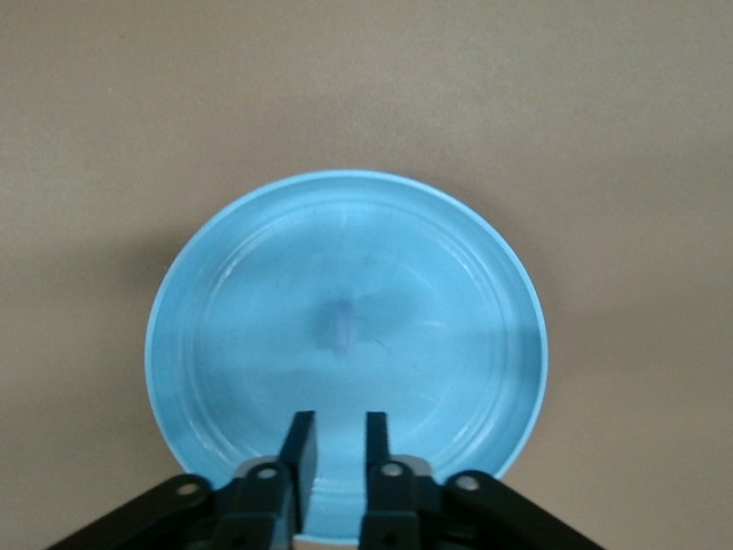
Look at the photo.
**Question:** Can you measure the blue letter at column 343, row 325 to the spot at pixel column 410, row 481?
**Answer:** 0.122m

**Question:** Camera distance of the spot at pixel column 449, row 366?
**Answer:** 0.235m

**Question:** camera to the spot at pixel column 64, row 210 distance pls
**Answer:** 0.216m

